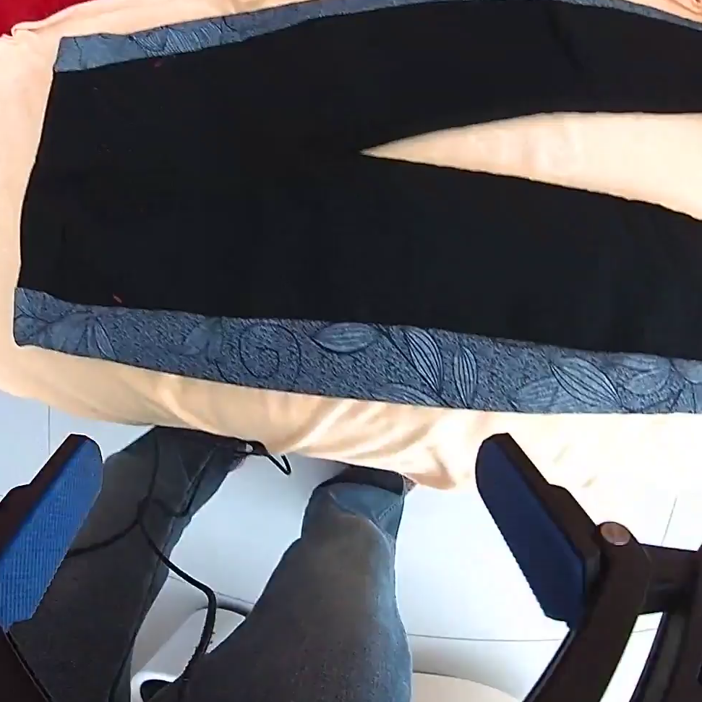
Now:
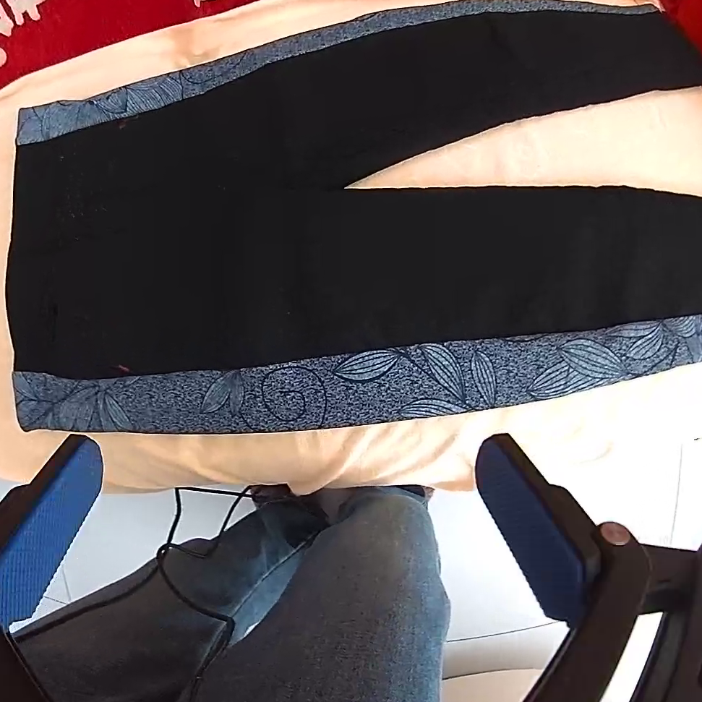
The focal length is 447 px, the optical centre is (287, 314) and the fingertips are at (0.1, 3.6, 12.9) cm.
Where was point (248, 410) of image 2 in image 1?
[223, 359]
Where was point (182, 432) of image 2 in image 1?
[160, 370]
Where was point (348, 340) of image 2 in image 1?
[335, 311]
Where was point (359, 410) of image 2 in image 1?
[330, 381]
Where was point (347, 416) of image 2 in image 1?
[317, 384]
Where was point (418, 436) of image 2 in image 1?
[389, 420]
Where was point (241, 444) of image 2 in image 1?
[215, 392]
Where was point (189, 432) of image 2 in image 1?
[167, 371]
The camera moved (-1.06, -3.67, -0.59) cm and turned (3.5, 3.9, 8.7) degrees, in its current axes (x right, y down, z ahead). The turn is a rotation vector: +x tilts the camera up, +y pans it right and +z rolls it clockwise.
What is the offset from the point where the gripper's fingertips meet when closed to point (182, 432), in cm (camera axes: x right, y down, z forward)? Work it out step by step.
In image 1: (160, 370)
Lens distortion: too large to triangulate
Estimated depth ≈ 36.7 cm
Right of the camera ≈ -9.0 cm
Down from the camera ≈ 10.2 cm
Offset = (right, down, depth) − fingertips = (-9.0, 10.2, 36.7) − (0.1, 3.6, 12.9) = (-9.1, 6.6, 23.8) cm
Between the fingers? no
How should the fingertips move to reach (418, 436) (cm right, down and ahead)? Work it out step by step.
In image 1: (389, 420)
Lens distortion: too large to triangulate
Estimated depth ≈ 33.2 cm
Right of the camera ≈ 10.3 cm
Down from the camera ≈ 9.6 cm
Offset = (right, down, depth) − fingertips = (10.3, 9.6, 33.2) − (0.1, 3.6, 12.9) = (10.2, 6.0, 20.3) cm
Between the fingers? no
